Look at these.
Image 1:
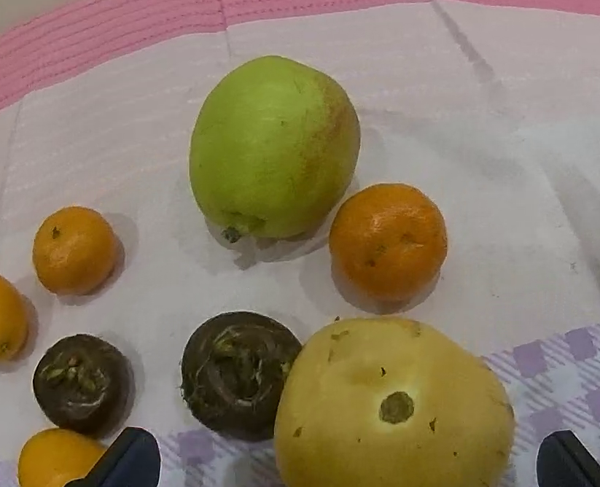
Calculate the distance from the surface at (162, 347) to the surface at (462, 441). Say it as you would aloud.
Twelve centimetres.
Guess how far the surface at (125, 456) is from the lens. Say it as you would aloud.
Nine centimetres.
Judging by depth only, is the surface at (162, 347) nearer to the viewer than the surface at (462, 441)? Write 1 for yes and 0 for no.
0
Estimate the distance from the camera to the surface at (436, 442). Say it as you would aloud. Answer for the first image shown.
Nine centimetres.
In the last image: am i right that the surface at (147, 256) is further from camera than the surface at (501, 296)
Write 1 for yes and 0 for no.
1
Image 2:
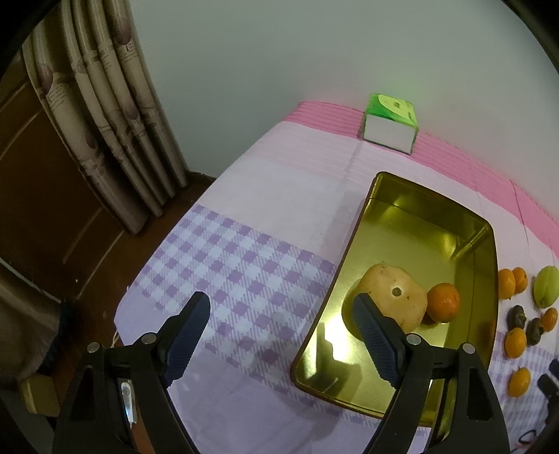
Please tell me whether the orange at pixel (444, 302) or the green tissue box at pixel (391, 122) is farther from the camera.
The green tissue box.
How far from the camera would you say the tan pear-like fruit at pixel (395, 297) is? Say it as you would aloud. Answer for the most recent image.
Fifteen centimetres.
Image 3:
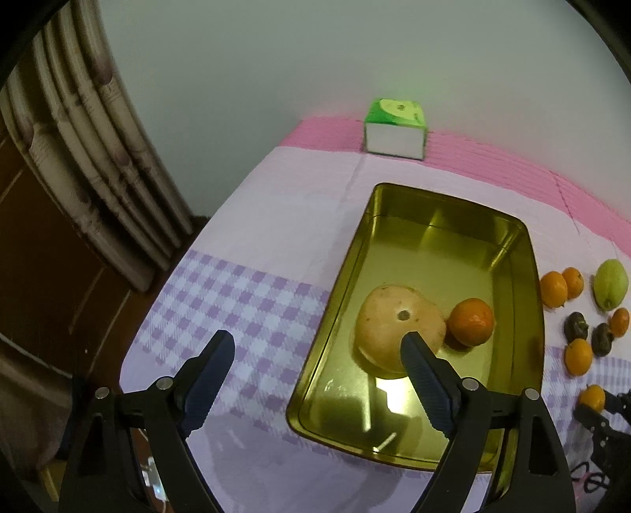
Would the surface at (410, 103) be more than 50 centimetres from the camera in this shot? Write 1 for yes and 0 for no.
0
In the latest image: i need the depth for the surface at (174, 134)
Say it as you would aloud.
Sixty-two centimetres.
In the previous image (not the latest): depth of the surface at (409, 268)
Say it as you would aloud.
Twenty centimetres.
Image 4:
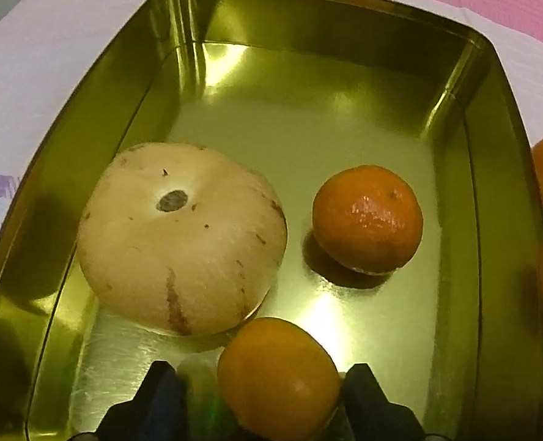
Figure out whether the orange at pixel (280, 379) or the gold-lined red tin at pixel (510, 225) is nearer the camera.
The orange.
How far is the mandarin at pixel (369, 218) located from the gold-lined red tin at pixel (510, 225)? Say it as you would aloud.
Six centimetres.
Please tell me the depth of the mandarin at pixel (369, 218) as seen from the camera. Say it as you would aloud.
Twelve centimetres.
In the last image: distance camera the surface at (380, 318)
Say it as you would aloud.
Fourteen centimetres.
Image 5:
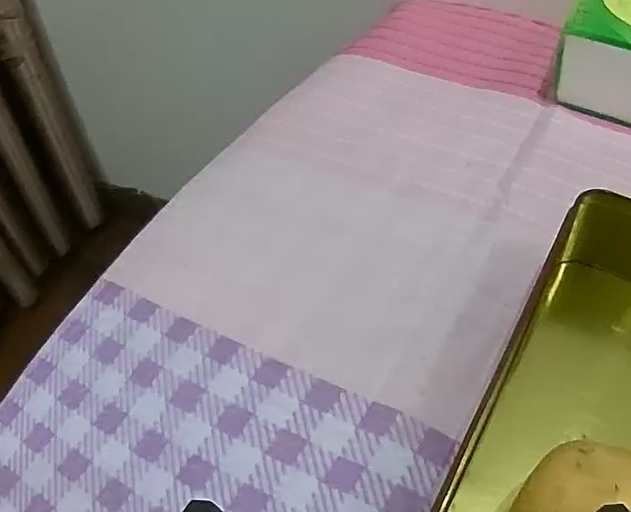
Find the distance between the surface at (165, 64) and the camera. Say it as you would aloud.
Seventy-five centimetres.
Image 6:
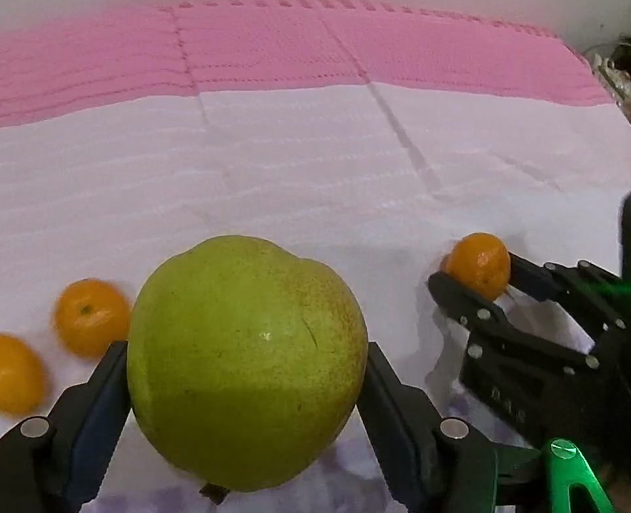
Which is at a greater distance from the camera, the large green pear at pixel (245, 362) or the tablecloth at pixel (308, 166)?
The tablecloth.
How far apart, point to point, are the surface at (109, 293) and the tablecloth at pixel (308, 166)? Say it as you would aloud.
Fifteen centimetres.
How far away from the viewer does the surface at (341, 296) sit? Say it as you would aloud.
Ten centimetres.
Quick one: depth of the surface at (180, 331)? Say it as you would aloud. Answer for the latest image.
Eight centimetres.
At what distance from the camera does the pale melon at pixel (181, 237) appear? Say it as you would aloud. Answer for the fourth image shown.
Ten centimetres.
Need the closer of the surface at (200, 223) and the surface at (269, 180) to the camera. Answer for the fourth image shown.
The surface at (200, 223).
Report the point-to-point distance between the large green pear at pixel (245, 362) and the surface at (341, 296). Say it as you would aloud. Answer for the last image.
Three centimetres.
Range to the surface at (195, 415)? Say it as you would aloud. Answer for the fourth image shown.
Twelve centimetres.
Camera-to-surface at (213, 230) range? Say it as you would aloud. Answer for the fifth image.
Thirty centimetres.
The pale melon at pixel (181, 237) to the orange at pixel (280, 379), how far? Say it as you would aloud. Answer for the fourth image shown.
Five centimetres.
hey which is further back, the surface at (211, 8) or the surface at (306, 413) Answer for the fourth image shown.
The surface at (211, 8).
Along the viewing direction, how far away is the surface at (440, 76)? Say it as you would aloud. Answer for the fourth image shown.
Nineteen centimetres.
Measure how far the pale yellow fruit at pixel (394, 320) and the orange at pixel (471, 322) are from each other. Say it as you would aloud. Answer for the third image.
Seven centimetres.
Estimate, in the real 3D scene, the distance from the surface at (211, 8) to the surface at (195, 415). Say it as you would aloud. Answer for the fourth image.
Twenty centimetres.
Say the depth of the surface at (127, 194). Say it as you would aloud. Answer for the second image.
Seventy-six centimetres.
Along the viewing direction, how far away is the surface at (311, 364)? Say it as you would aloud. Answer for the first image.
Eleven centimetres.
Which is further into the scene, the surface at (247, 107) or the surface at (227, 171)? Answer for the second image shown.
The surface at (247, 107).
